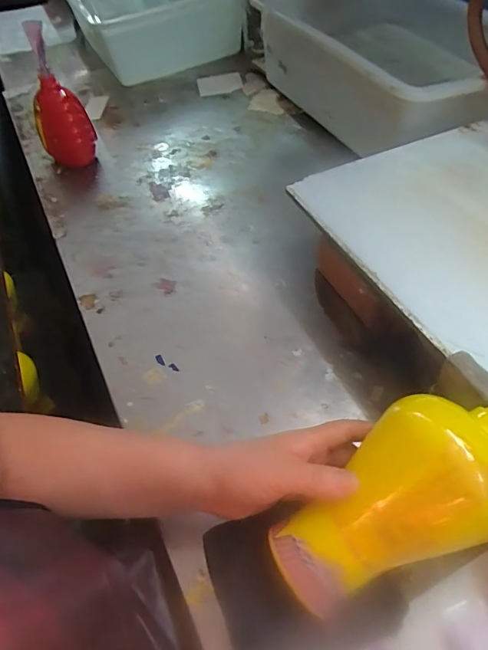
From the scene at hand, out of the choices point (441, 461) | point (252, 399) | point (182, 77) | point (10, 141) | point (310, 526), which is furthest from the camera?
point (10, 141)

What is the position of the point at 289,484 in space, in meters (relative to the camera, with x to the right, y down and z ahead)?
(0.033, 0.116, 0.333)

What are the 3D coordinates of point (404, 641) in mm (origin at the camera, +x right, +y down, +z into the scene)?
(127, 250, 360)

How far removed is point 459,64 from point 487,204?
2.117 ft

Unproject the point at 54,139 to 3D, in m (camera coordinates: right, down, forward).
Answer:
(-0.332, -0.326, 0.799)

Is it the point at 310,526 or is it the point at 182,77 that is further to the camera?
the point at 182,77

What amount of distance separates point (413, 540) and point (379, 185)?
0.406 m

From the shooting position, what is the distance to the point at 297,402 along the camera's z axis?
0.522 meters

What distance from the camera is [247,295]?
0.635 m

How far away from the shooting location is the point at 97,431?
0.405m

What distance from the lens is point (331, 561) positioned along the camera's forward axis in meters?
0.320

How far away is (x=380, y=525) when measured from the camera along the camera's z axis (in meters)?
0.312

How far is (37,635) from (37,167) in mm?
801

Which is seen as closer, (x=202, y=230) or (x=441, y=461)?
(x=441, y=461)

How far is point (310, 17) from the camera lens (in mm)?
920

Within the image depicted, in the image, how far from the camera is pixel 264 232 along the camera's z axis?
2.335ft

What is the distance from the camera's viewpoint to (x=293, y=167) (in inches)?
32.45

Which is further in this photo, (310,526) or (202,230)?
(202,230)

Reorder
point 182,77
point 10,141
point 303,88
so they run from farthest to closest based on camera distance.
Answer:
point 10,141
point 182,77
point 303,88

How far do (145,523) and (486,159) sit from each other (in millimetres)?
593

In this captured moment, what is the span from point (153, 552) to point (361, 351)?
0.320 metres

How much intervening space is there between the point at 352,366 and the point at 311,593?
11.07 inches

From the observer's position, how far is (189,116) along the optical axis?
3.071ft
